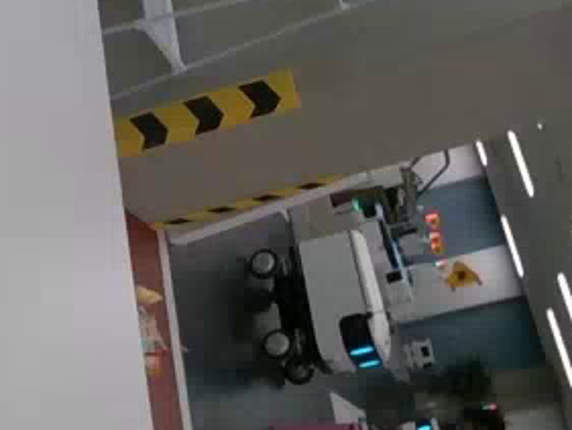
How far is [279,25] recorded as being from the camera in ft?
8.381

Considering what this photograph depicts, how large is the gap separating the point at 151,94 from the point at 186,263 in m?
1.262

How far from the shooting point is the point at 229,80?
2.562m

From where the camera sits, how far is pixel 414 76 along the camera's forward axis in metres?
2.551

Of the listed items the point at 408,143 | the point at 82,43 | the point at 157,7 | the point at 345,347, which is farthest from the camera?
the point at 345,347

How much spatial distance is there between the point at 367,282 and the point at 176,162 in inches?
88.16

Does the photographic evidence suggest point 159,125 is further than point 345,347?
No

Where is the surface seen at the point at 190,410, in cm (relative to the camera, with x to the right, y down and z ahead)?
(-39.1, 78.9, 327.1)

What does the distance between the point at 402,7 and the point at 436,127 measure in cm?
58.3

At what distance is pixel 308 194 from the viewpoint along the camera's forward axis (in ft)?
10.814

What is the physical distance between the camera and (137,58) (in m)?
2.622

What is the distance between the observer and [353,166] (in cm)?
309.3

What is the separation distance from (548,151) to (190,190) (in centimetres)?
586.9

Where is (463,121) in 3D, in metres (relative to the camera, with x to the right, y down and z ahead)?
(0.629, -0.341, 2.935)

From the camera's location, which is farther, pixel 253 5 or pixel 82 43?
pixel 253 5

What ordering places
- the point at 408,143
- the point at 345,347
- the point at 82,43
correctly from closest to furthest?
1. the point at 82,43
2. the point at 408,143
3. the point at 345,347

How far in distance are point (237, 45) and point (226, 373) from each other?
6.220 ft

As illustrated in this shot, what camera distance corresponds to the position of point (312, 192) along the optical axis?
330.6cm

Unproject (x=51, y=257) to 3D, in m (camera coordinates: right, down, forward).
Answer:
(-0.163, 0.030, 0.548)

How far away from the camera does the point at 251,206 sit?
3.330m

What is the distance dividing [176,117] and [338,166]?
753 millimetres

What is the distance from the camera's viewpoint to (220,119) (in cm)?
255.9

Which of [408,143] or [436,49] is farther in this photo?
[408,143]
